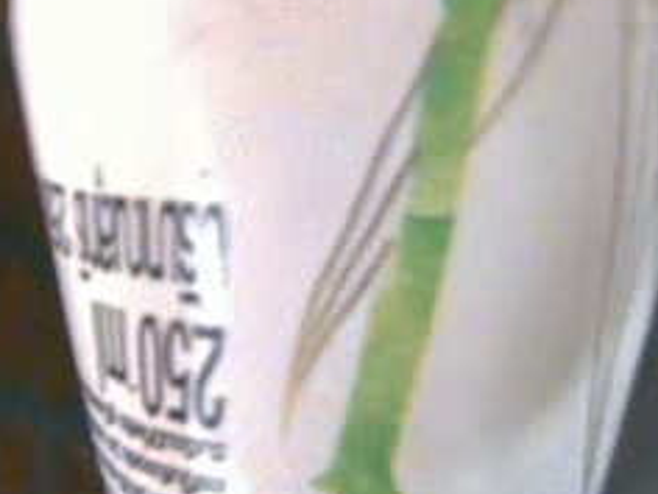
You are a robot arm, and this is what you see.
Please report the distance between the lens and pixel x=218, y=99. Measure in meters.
approx. 0.050 m
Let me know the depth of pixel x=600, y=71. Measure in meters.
approx. 0.052 m
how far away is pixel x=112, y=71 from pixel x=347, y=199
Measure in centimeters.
approx. 1.5 cm
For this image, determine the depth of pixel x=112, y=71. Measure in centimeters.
approx. 5.2 cm
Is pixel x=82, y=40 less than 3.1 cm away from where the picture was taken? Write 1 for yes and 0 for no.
0
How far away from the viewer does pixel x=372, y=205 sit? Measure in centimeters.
approx. 5.1 cm
